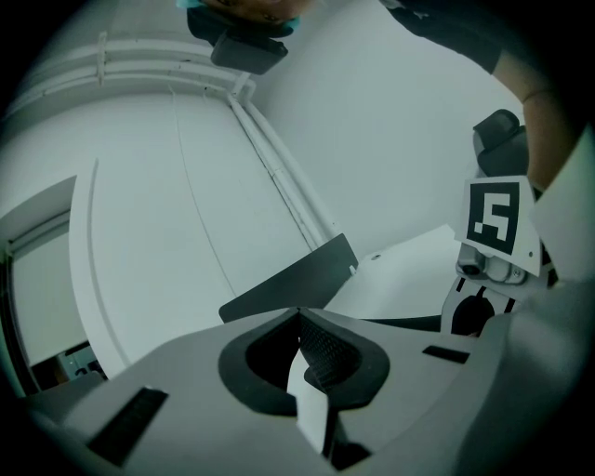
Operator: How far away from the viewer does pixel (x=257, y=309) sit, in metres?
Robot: 0.411 m
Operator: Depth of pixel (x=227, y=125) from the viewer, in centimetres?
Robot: 84.1 cm
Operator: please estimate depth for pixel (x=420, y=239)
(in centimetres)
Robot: 67.7 cm
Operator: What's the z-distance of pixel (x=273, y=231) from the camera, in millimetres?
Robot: 731 mm
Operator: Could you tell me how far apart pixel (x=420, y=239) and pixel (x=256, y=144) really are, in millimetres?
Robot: 1239 mm
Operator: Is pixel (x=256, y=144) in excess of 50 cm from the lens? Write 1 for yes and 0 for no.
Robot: 1
